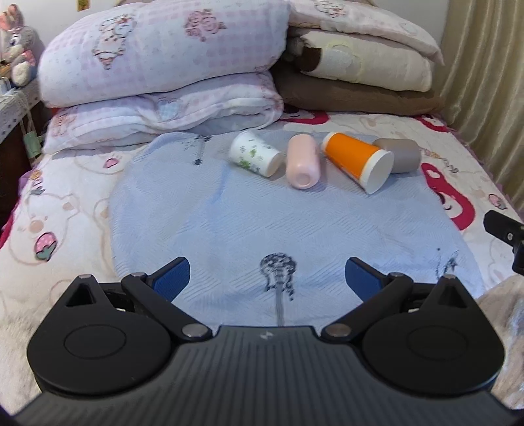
Q: The pink cup located at x=301, y=161 width, in mm? Roughly is fine. Format: JSON
A: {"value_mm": 61}
Q: Which one is farther, camera-wise: the light blue cloth or the grey-brown cup located at x=400, y=159? Format: JSON
A: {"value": "grey-brown cup"}
Q: I need the actual distance from the grey-brown cup located at x=400, y=159 to the pink cup located at x=301, y=161, not the on-screen one. [mm] Roughly is fine. Format: JSON
A: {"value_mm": 219}
